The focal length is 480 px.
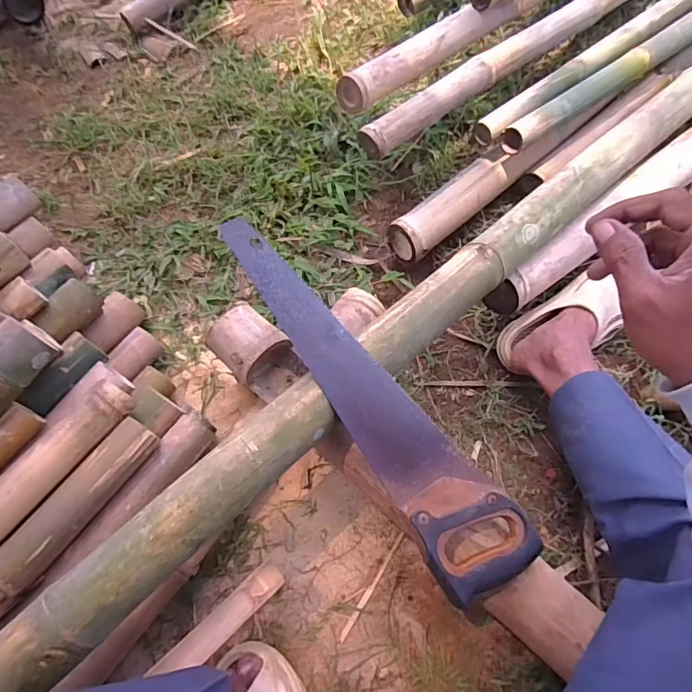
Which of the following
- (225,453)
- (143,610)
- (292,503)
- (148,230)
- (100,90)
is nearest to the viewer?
(225,453)

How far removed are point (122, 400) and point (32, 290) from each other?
8.11 inches

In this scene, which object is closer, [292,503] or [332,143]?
[292,503]

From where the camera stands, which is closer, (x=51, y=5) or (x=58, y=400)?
(x=58, y=400)

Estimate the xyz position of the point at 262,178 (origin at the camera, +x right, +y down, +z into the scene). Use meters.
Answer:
(-0.177, -0.355, 1.016)

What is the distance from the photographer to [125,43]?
4.076ft

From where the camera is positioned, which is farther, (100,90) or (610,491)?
(100,90)

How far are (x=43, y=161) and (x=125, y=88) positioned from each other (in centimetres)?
28.2

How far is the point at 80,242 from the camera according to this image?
0.951 meters

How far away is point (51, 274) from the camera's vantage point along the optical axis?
0.689m

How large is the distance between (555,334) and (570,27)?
0.688 meters

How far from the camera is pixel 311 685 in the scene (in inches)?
23.93

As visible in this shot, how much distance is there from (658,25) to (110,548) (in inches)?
50.43

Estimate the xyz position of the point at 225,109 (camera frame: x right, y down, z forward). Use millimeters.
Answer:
(-279, -548, 1106)

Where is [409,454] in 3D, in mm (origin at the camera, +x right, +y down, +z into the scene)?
(74, 126, 555)

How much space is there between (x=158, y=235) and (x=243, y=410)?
16.81 inches

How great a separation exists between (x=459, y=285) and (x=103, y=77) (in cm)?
110.3

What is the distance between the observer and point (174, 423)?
65.9 centimetres

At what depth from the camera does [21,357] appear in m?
0.537

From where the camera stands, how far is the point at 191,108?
1.110 metres

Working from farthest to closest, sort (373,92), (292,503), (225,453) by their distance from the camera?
(373,92)
(292,503)
(225,453)

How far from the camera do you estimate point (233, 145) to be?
1.064m

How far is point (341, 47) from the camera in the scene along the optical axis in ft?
3.768
